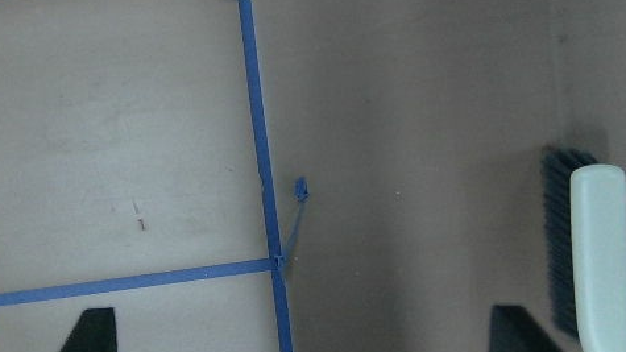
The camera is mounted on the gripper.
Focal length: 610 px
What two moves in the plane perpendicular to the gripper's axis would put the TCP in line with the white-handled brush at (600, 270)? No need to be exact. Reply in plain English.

Move the gripper 9 inches to the right and 4 inches down.

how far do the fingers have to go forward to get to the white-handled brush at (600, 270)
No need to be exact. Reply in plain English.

10 inches in the pointing direction.

